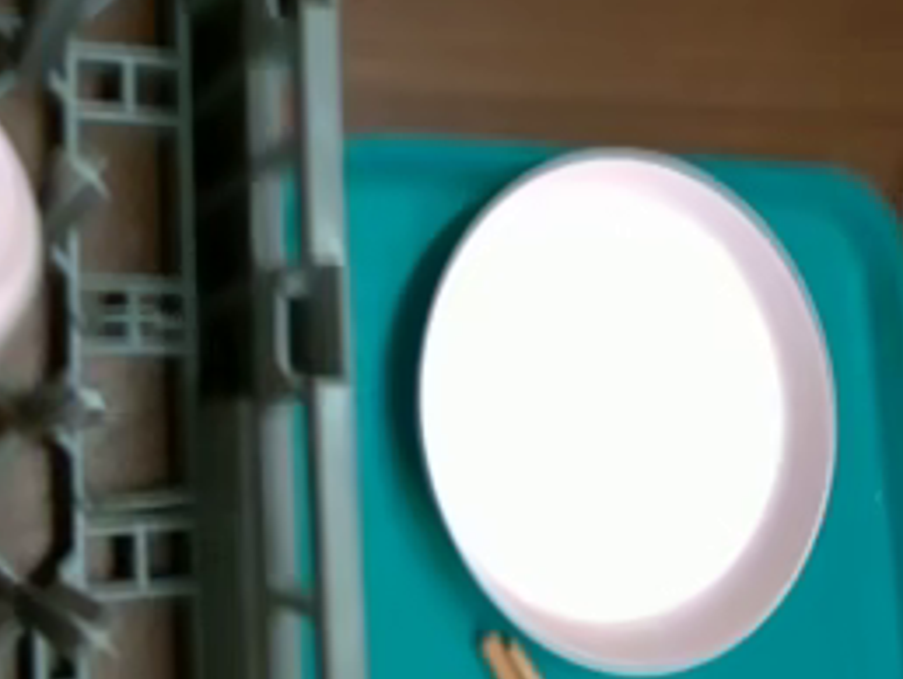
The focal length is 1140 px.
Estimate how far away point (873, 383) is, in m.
0.49
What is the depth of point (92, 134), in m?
0.35
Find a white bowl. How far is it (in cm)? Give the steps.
Location: (624, 376)
Opposite edges: (628, 152), (628, 670)
Apparent size = 670 - 152 = 518 px
Physical size ~ 18.7 cm
Depth = focal length * physical size / apparent size = 1140 * 18.7 / 518 = 41.2 cm
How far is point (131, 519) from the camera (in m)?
0.33
